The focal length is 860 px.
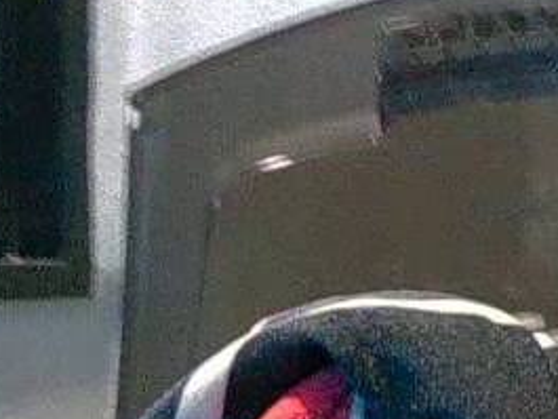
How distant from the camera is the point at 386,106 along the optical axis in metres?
0.333

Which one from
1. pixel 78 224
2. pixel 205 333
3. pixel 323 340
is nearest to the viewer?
pixel 323 340

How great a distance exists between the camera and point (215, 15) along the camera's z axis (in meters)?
0.613

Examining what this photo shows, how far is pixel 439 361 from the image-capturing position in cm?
7.8

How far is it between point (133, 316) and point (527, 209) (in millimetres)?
186

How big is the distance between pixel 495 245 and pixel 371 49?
0.095 metres

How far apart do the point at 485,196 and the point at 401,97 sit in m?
0.053

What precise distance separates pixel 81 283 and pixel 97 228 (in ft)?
0.125

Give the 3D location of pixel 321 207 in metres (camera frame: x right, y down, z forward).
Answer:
(0.018, -0.001, 0.345)

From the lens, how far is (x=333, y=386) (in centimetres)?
8.1

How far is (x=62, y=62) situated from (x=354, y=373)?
57.5 centimetres

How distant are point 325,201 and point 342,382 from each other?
26.4cm

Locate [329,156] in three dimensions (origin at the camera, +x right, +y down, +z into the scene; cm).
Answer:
(2.1, -2.1, 34.6)

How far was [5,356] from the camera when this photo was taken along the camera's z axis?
20.46 inches

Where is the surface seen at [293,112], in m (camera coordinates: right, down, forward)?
(0.007, -0.040, 0.360)

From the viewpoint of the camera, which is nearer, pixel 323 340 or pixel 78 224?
pixel 323 340

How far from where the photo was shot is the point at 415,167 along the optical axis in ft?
1.056

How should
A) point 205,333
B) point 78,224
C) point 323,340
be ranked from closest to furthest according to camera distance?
point 323,340 → point 205,333 → point 78,224

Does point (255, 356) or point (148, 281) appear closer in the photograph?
point (255, 356)

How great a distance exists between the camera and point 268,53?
14.73 inches

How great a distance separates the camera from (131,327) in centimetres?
39.1

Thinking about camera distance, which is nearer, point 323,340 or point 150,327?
point 323,340

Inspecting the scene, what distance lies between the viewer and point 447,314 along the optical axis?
0.278 ft
